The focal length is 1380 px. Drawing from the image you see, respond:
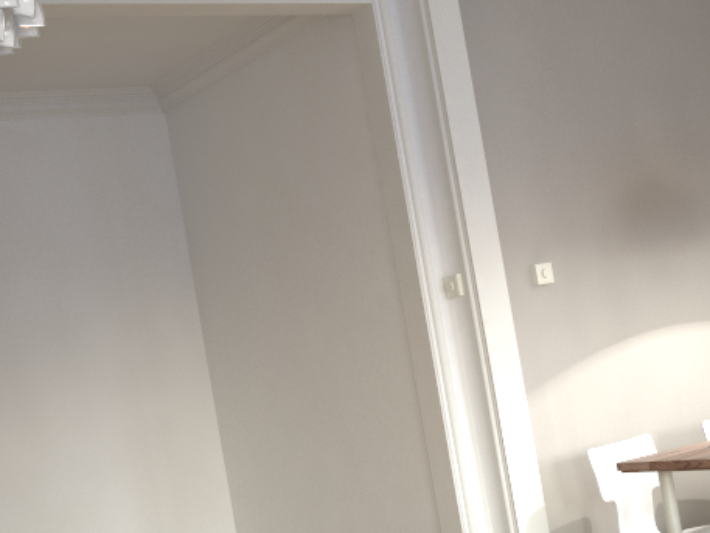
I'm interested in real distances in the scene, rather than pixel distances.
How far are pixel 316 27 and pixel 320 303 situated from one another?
1162mm

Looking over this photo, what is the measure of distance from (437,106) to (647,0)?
140 cm

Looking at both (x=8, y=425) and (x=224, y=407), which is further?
(x=224, y=407)

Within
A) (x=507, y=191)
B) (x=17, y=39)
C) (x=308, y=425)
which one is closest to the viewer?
(x=17, y=39)

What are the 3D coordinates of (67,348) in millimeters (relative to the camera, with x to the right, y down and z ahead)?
(-1372, 394, 6581)

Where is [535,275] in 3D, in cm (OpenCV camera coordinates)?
(73, 4, 556)

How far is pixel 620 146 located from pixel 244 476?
2.42 m

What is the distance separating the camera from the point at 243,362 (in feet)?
21.7

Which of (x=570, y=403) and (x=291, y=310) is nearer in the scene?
(x=570, y=403)

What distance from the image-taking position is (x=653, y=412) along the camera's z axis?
5.82 metres

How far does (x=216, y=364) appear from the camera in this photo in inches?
270

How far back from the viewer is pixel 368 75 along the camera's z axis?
5437mm

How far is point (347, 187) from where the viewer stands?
18.6 feet

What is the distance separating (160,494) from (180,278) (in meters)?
1.08

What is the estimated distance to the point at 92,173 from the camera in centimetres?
679

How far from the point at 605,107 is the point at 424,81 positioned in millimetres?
972

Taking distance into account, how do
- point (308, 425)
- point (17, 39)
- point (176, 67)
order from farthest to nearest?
1. point (176, 67)
2. point (308, 425)
3. point (17, 39)

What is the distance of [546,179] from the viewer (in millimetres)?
5693

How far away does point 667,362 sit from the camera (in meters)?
5.90

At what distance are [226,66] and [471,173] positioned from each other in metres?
1.60

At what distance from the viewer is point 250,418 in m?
6.62

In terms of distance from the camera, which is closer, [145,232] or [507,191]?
[507,191]

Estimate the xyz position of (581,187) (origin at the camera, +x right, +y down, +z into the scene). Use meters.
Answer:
(0.95, -0.33, 5.79)
